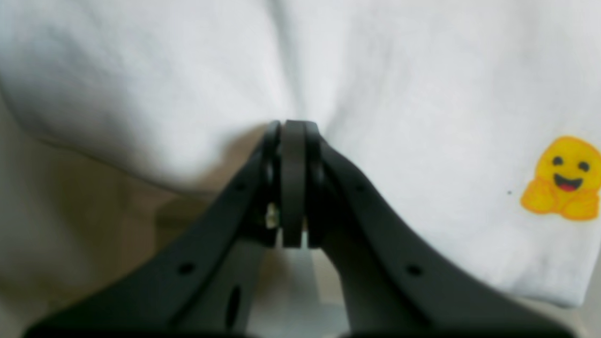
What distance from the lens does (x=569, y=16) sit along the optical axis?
14.2cm

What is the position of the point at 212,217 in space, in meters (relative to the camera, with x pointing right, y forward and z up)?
(-0.022, 0.073, -0.012)

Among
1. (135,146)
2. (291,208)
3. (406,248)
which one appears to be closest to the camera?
(406,248)

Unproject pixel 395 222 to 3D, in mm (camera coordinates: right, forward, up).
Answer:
(23, 71, -13)

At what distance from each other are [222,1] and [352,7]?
0.06 metres

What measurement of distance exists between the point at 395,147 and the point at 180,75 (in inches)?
3.95

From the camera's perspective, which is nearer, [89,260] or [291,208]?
[291,208]

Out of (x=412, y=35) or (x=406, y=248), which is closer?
(x=406, y=248)

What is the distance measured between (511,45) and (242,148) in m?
0.14

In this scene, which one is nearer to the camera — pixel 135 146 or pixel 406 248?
pixel 406 248

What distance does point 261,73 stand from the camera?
127mm

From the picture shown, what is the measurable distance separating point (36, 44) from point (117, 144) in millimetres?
53

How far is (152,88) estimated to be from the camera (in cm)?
12.1

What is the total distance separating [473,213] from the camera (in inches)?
5.56

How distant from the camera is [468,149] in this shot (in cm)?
14.1

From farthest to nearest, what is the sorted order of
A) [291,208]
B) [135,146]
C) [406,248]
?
1. [135,146]
2. [291,208]
3. [406,248]

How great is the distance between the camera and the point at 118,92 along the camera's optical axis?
0.393 feet

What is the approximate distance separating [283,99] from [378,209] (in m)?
0.07

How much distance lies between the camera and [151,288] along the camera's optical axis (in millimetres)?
53

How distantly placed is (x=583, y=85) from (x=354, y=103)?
0.12 metres

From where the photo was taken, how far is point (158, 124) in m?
0.12

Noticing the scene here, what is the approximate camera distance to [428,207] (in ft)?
0.46

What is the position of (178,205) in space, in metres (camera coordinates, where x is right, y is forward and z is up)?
(-0.059, 0.140, -0.018)
